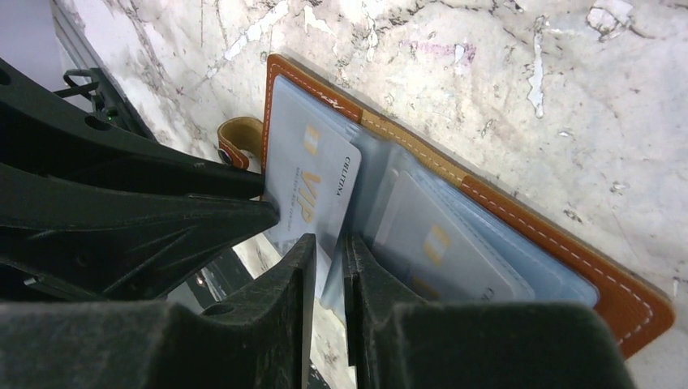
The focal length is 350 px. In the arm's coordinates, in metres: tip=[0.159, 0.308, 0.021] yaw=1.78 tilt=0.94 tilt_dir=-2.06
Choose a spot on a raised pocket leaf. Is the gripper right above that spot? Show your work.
Raised pocket leaf: at (369, 186)
Where the gripper would land: (330, 240)
Offset right in the picture ≈ 0.018 m
Offset up in the picture ≈ 0.027 m
Picture right, in the arm's axes = (cos(yaw), sin(yaw)) = (cos(1.78), sin(1.78)) = (-0.208, 0.978)
Picture up, in the arm's axes = (-sin(yaw), cos(yaw)) = (-0.978, -0.208)
Move = offset right · picture right + offset up · picture up = 0.018 · (-0.208, 0.978) + 0.027 · (-0.978, -0.208) = (-0.030, 0.012) m
Goal = tip + move = (0.159, 0.308) + (-0.030, 0.012) = (0.129, 0.320) m
Distance to move = √((-0.030)² + 0.012²) = 0.032 m
Lined up (within 0.02 m)? 0.032 ≥ 0.02, so no
